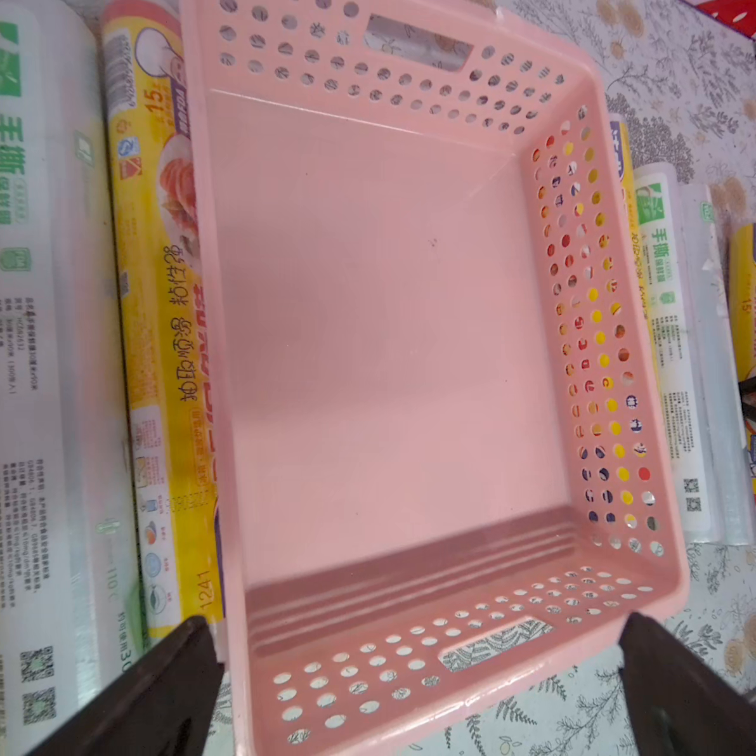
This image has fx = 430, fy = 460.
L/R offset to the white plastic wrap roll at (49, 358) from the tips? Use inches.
I'd say 5.9 in left.

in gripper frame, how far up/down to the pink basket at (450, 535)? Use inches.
The gripper should go 4.8 in down.

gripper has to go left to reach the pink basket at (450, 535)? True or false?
false

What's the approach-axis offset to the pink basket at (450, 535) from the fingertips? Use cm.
It's 14.8 cm.

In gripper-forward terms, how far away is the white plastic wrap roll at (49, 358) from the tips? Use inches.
3.7 in forward.

